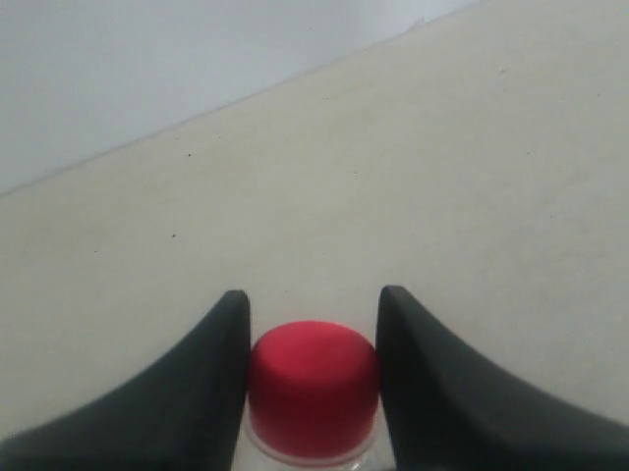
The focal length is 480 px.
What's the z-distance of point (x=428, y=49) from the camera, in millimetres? 557 mm
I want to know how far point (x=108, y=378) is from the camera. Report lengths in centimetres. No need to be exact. 34 cm
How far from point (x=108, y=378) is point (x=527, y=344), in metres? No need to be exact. 0.29 m
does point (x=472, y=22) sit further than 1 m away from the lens No
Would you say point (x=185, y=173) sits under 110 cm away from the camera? Yes
